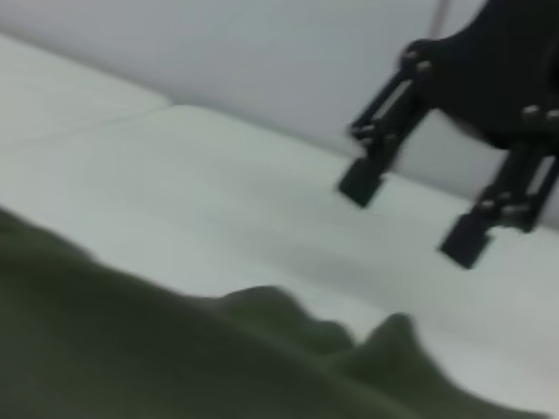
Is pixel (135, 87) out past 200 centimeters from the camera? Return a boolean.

False

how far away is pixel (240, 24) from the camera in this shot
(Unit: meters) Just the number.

0.883

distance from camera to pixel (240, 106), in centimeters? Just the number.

89.8

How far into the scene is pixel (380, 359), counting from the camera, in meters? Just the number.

0.503

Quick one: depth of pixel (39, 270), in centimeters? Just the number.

50.9

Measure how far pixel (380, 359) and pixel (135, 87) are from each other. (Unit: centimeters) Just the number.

45.6

